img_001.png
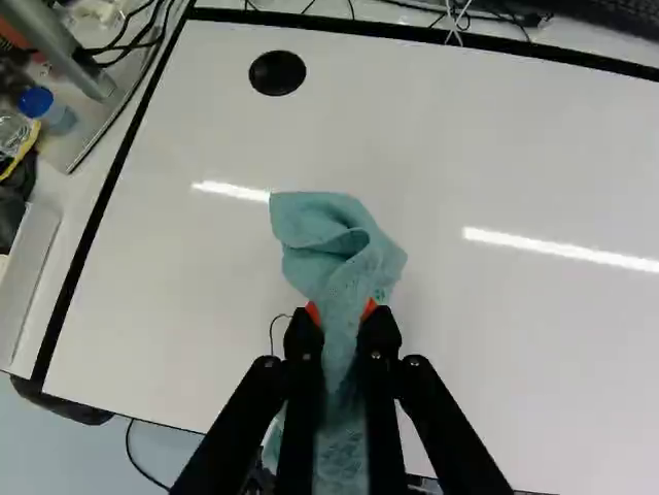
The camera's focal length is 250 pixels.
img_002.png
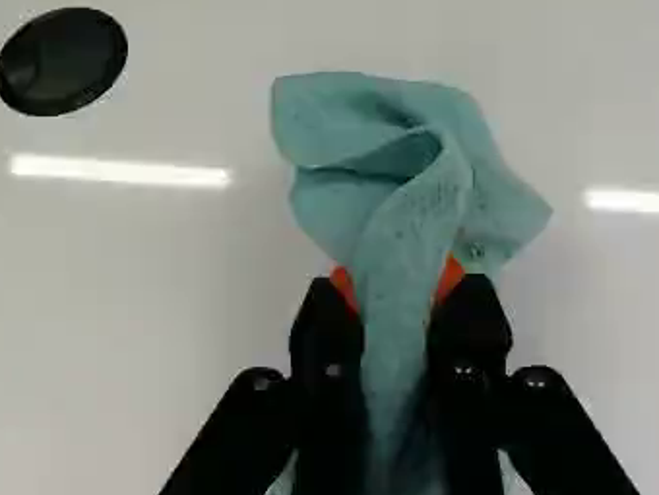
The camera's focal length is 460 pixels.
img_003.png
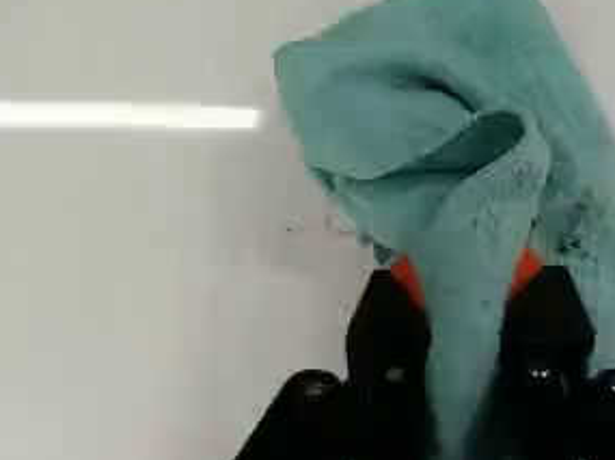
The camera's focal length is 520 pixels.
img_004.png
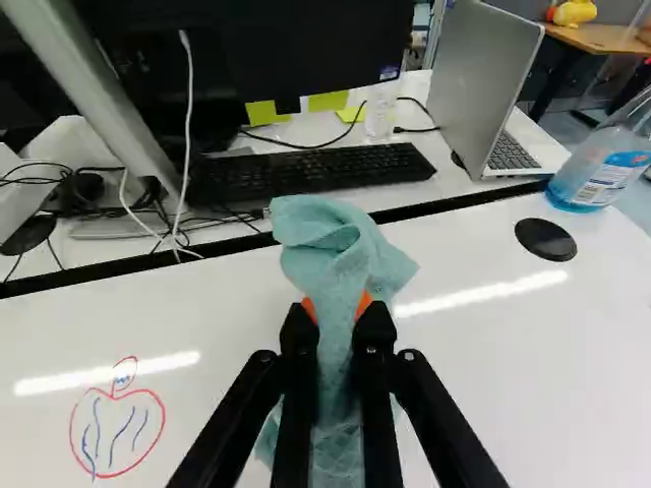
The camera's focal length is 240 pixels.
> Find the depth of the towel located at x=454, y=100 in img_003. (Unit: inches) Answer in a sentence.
The towel located at x=454, y=100 in img_003 sits about 6.6in away.
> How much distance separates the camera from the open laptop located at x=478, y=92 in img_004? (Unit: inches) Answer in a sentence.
I'd say 16.2in.
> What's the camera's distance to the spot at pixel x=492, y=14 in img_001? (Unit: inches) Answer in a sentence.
The depth is 15.3in.
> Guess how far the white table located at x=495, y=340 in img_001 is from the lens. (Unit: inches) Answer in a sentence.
The depth is 11.1in.
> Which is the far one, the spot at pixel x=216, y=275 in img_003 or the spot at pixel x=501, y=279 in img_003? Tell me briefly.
The spot at pixel x=216, y=275 in img_003, by depth.
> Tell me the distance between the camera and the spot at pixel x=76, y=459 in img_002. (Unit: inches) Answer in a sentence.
The depth is 10.2in.
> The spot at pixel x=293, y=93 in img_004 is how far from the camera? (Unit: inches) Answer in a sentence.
The spot at pixel x=293, y=93 in img_004 sits about 14.7in away.
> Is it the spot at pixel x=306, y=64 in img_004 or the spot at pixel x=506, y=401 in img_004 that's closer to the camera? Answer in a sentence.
The spot at pixel x=506, y=401 in img_004 is nearer the lens.
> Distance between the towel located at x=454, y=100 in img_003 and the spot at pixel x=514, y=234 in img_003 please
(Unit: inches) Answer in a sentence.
That's roughly 2.5in.
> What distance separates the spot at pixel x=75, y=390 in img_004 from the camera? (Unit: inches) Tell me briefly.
10.0in, roughly.
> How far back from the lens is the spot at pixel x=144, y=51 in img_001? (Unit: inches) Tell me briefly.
Approximately 15.9in.
